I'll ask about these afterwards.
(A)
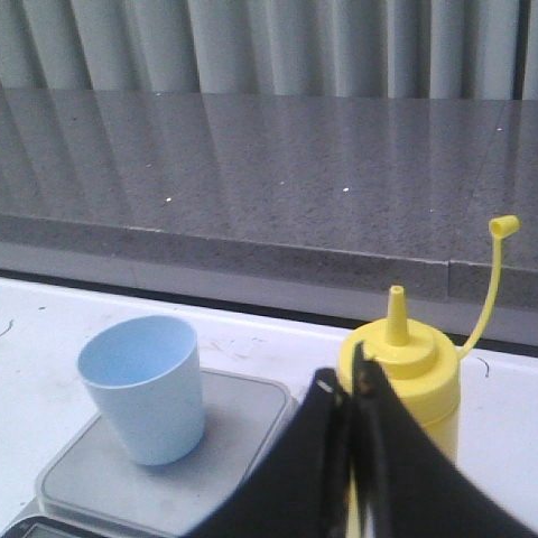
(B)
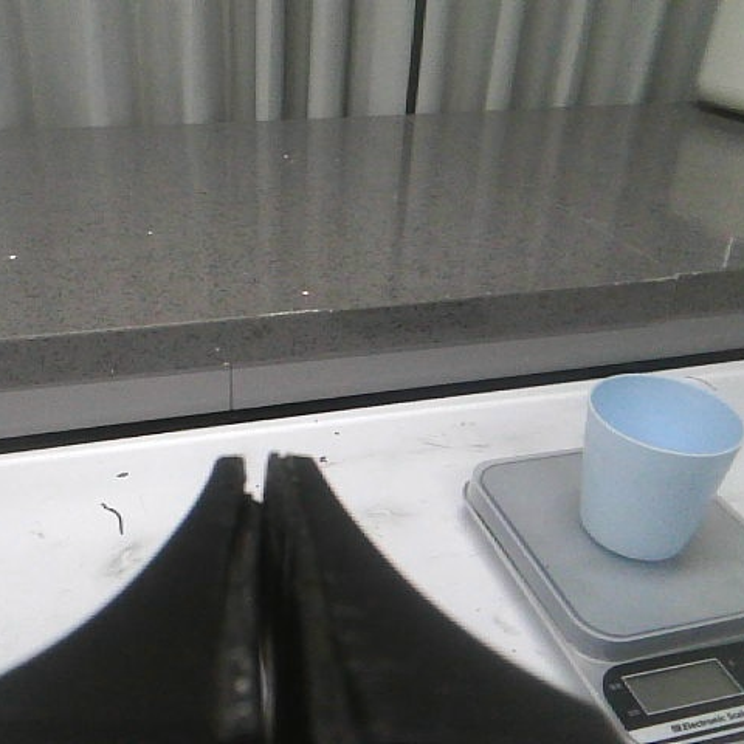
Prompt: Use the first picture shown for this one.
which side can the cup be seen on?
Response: left

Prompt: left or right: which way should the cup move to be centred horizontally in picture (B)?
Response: left

